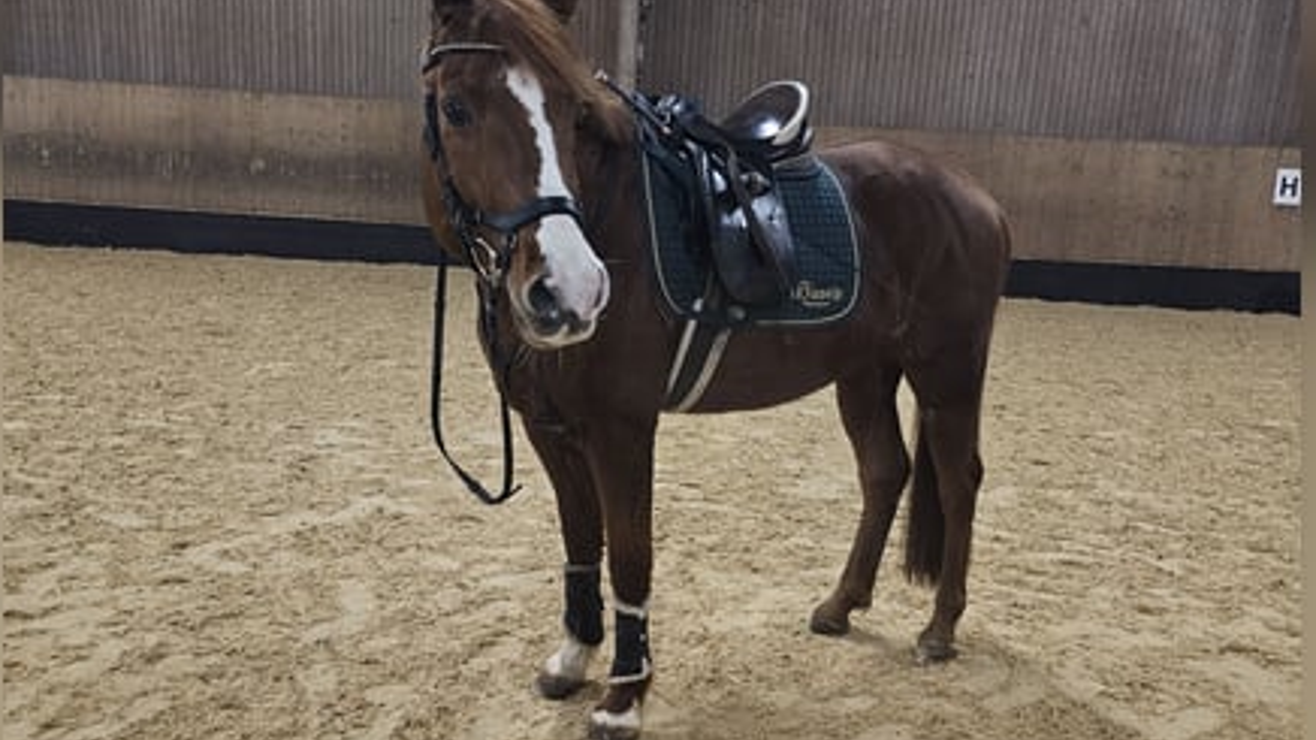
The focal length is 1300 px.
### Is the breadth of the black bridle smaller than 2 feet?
Yes.

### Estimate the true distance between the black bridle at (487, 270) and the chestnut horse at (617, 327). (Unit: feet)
1.4 feet.

